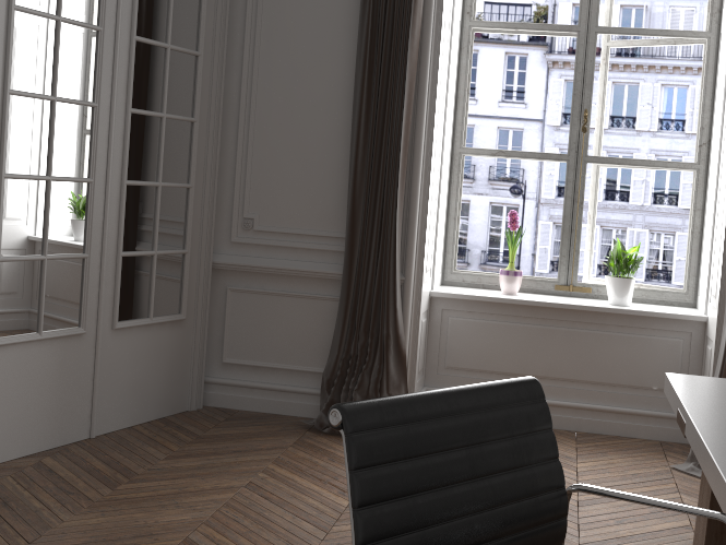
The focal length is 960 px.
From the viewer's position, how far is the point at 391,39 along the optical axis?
4.87 m

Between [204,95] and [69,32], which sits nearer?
[69,32]

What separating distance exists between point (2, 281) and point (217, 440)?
125 centimetres

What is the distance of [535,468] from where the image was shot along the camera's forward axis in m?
1.65

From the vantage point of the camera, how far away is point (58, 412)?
4313 millimetres

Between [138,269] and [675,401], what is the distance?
285 centimetres

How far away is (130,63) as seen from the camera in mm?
4436

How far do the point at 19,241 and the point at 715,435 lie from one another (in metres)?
2.93

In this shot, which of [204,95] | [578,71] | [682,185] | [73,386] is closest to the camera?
[73,386]

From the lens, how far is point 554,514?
1660 mm

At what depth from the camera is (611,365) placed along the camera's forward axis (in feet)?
16.9

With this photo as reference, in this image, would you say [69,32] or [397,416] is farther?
[69,32]

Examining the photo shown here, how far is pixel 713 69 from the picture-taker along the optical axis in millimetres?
5227

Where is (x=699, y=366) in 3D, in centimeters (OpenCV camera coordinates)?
(179, 50, 507)

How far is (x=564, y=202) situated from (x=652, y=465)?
5.20 feet

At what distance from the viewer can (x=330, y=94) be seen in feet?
16.5

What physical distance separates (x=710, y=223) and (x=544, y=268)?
3275 mm

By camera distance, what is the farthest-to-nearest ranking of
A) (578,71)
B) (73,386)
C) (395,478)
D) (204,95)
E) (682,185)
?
(682,185), (578,71), (204,95), (73,386), (395,478)

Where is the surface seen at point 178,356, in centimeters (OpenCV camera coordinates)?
(-94, 43, 501)

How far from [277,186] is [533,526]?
12.1 ft

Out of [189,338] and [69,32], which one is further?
[189,338]

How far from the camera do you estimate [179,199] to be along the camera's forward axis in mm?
4878

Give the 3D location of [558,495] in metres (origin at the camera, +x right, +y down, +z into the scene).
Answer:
(0.34, 0.38, 1.67)
